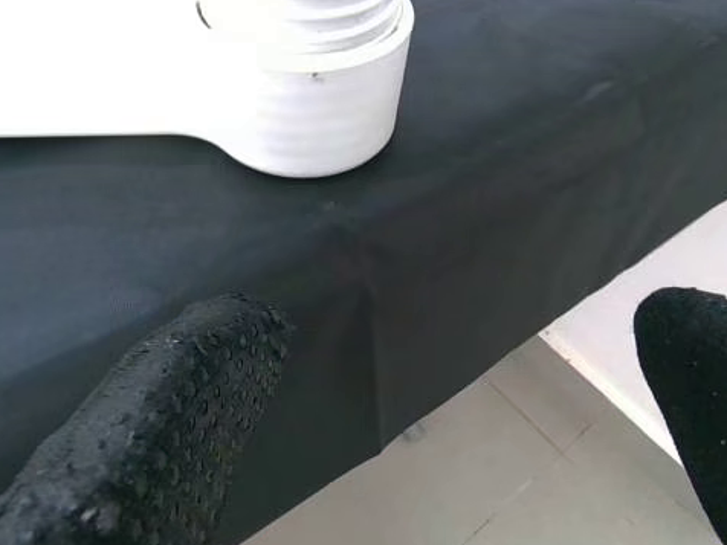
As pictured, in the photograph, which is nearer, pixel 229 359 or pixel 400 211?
pixel 229 359

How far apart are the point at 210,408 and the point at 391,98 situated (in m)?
0.130

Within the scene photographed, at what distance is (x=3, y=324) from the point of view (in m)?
0.156

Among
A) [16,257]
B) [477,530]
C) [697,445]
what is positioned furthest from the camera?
[477,530]

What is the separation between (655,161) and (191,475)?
0.878 feet

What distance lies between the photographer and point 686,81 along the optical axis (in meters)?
0.259

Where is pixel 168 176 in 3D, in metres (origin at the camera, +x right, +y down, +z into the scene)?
(-0.057, -0.029, 0.188)

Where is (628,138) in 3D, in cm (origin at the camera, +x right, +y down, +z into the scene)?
(11.1, -5.6, 25.2)

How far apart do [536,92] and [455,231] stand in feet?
0.208

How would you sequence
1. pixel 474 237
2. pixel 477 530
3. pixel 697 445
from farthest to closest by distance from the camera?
pixel 477 530 > pixel 474 237 > pixel 697 445

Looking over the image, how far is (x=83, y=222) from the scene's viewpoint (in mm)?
176

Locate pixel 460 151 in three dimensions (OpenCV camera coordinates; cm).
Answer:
(3.3, -4.1, 20.8)

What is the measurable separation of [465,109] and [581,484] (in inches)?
31.90

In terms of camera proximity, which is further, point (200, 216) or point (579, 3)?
point (579, 3)

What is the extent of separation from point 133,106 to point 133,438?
153 mm

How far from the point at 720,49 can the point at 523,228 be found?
0.132 m

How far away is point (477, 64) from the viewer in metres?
0.230

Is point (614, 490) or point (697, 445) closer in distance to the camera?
point (697, 445)

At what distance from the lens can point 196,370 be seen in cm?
7.4

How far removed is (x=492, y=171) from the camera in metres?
0.213

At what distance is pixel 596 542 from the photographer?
0.835m

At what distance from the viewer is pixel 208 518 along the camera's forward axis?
0.073m

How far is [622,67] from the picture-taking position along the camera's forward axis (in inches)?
9.50
